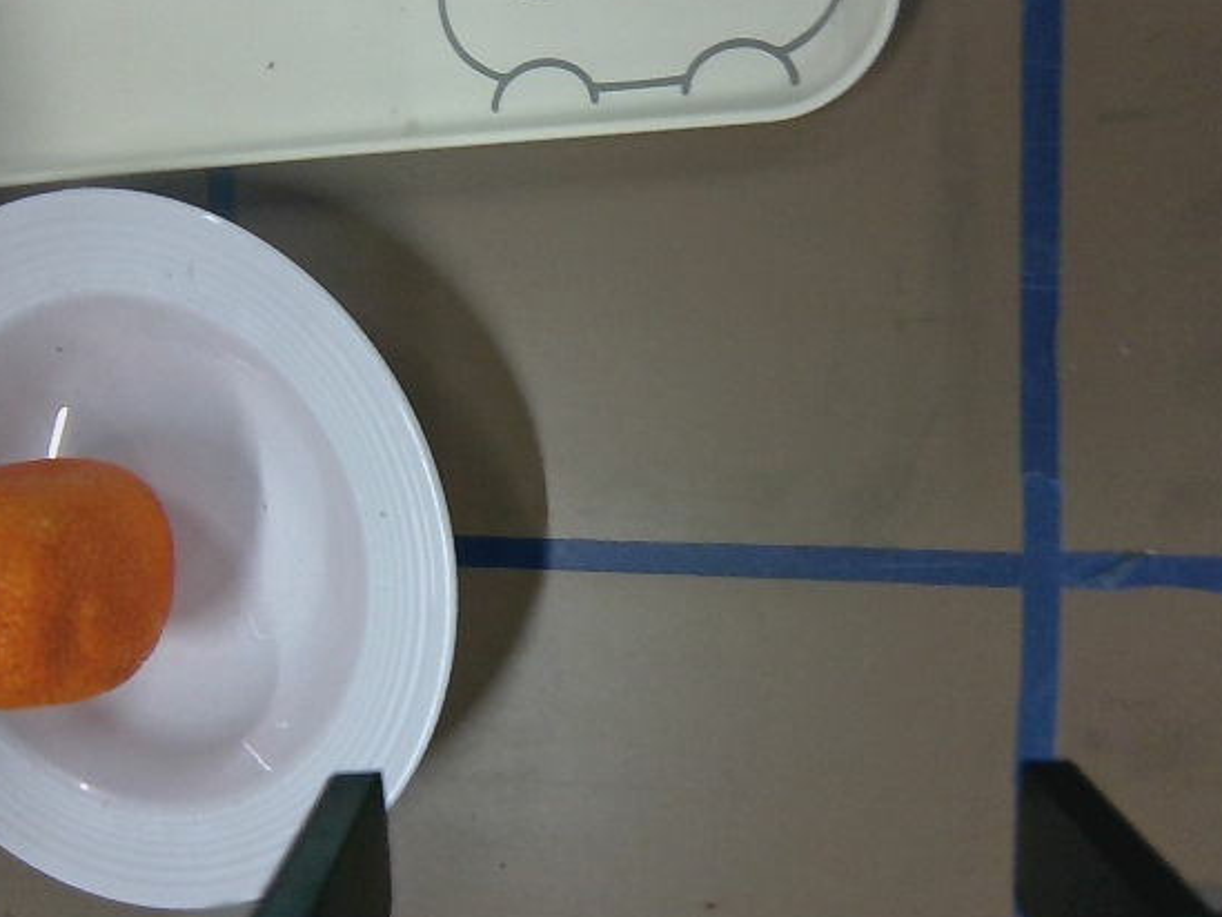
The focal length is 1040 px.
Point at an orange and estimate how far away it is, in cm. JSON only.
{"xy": [38, 559], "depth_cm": 28.0}
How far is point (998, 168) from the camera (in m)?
0.272
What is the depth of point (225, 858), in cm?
32.7
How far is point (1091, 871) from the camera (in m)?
0.122
